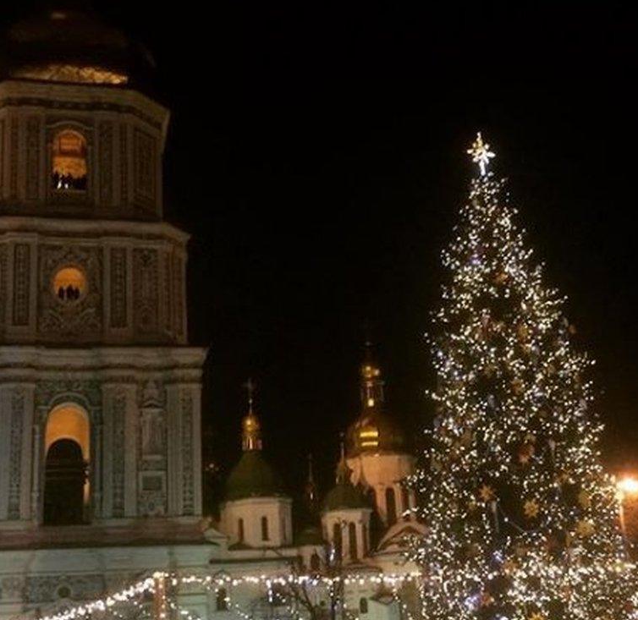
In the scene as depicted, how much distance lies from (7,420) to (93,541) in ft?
14.0

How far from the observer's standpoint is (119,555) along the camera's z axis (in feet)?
101

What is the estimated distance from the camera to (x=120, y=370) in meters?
32.9

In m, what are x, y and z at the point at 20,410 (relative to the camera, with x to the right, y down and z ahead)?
(-8.50, 2.87, 32.01)

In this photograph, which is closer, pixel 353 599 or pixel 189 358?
pixel 189 358

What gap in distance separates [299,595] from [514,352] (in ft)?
84.2

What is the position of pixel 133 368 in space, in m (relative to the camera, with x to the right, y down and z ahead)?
(-5.45, 1.71, 33.02)

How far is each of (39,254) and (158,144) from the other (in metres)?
6.02

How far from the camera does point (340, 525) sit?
5048 centimetres

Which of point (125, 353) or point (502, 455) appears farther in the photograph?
point (125, 353)

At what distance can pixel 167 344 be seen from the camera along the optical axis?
1319 inches

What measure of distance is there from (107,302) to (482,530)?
64.9ft

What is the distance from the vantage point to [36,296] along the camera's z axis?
33547 millimetres

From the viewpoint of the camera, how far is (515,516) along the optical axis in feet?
53.6

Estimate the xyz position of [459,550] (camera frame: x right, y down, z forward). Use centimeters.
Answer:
(211, 362, 1687)

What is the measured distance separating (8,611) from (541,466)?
18749mm

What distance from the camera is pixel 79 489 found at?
112 feet

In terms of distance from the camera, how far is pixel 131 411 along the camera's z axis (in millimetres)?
32635

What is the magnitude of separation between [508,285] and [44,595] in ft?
60.8

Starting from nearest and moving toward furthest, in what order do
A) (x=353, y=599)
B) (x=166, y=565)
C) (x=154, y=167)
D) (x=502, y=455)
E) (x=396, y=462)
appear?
(x=502, y=455)
(x=166, y=565)
(x=154, y=167)
(x=353, y=599)
(x=396, y=462)

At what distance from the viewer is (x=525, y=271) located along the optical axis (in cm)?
1738

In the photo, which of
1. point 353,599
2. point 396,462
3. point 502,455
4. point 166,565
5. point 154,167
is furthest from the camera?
point 396,462

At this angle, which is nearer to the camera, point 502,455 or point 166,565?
point 502,455
